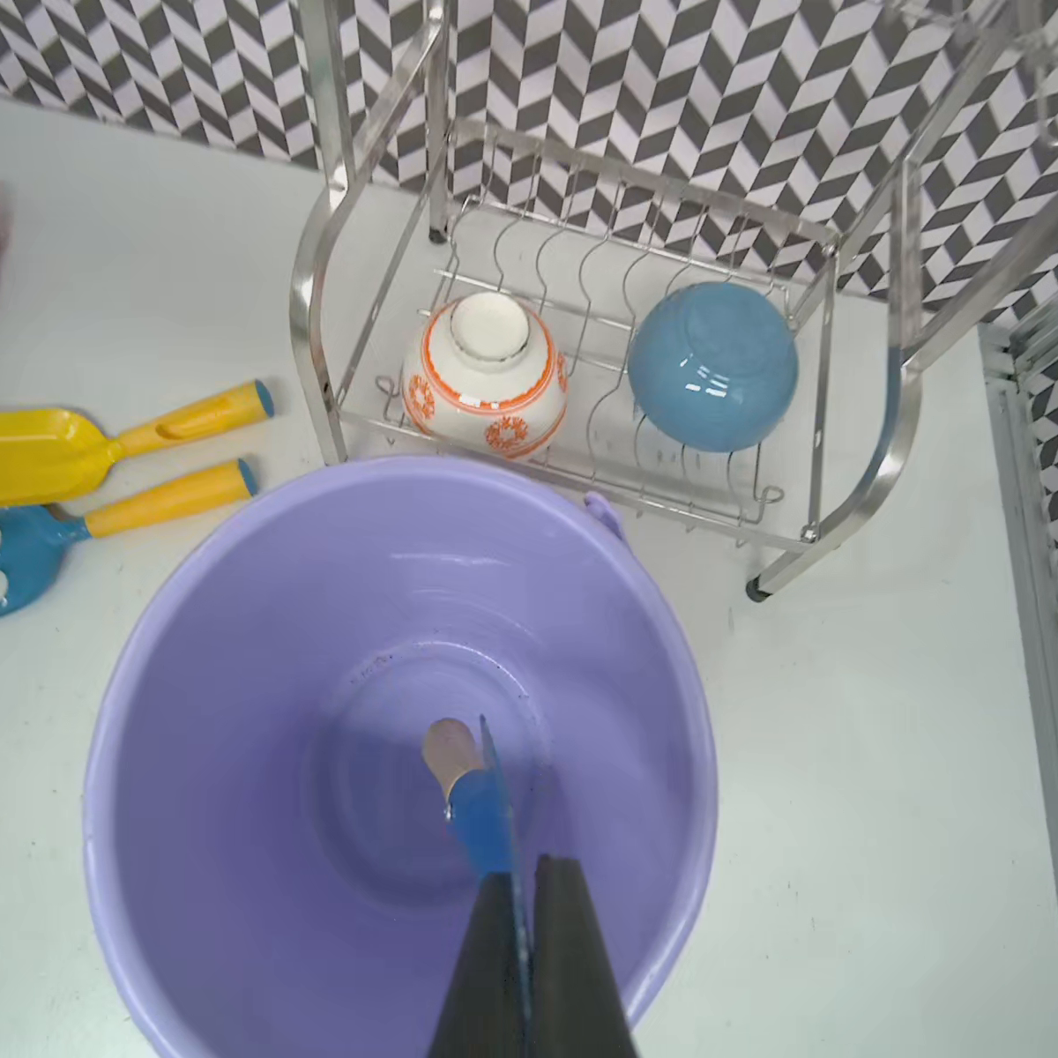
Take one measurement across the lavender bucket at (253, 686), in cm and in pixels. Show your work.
Real span ≈ 20.7 cm
Edges: (89, 757), (716, 757)
Apparent span = 716 - 89 = 627 px
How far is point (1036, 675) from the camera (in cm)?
44.9
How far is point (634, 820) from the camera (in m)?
0.248
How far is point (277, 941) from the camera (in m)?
0.240
